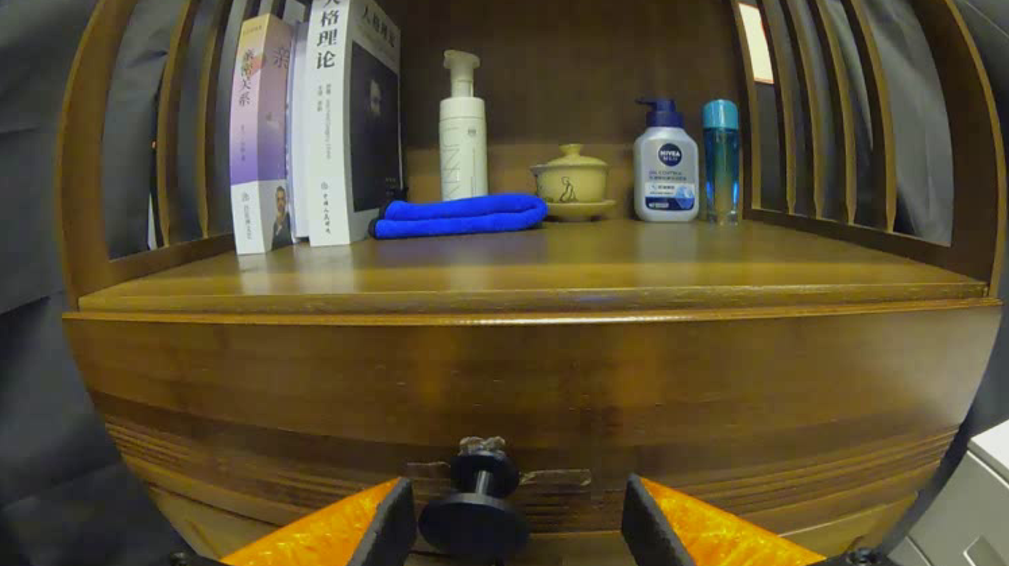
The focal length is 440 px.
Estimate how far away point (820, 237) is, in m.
0.313
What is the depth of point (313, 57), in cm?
26.5
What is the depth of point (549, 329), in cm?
15.3
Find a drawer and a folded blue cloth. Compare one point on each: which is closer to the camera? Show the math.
Drawer: pixel (529, 403), depth ≈ 16.2 cm
Folded blue cloth: pixel (462, 214), depth ≈ 33.9 cm
Comparison: 16.2 < 33.9
Closer to the camera: drawer
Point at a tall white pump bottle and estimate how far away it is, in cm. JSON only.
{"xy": [462, 134], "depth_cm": 37.5}
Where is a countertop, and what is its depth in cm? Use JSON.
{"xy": [596, 275], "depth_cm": 18.1}
